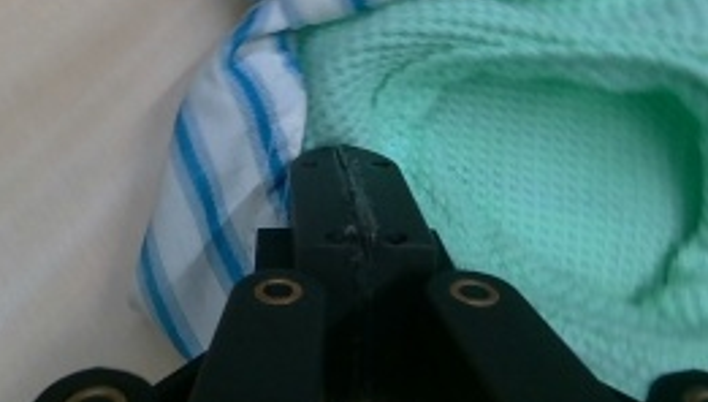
> Quick one: depth of the green knit at (554, 148), in inches? Just the number.
4
> distance from camera to the striped collar at (256, 107), in inches? Just the number.
4
> Please report the distance between the lens and the surface at (210, 256). (in inches) Just the number.
4
> Kindly provide the distance between the green knit at (554, 148) and the striped collar at (256, 107). (in inches) Just the number.
2
> How far away does the surface at (33, 286) sit from the point where this was shot, in inches? Just the number.
4
> I want to know how far the surface at (185, 267) is from the camera. (in inches) Just the number.
4
